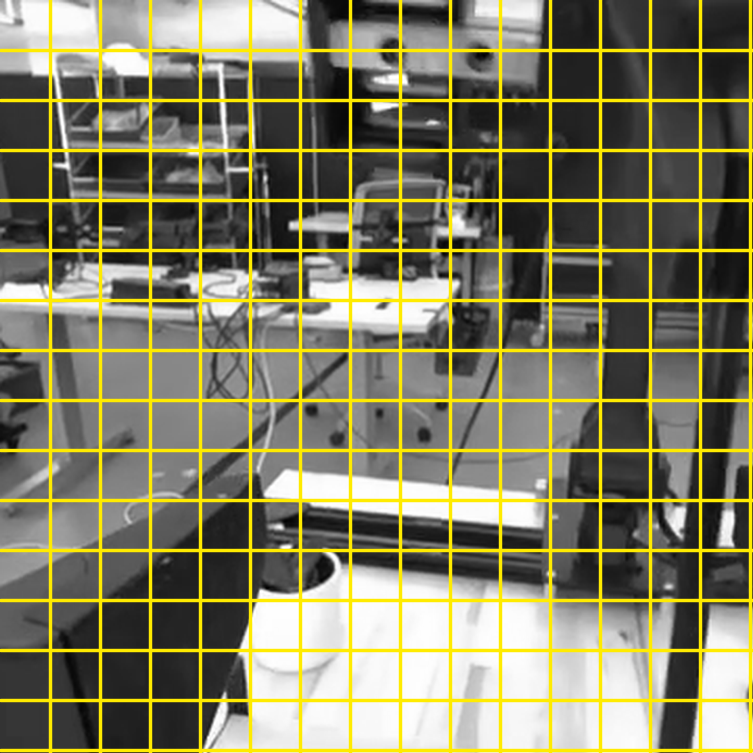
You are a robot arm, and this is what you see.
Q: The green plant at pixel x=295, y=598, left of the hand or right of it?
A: Left.
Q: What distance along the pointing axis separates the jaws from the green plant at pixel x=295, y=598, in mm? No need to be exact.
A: 331 mm.
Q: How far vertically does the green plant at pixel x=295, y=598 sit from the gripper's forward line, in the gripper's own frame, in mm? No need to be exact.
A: Down: 276 mm.
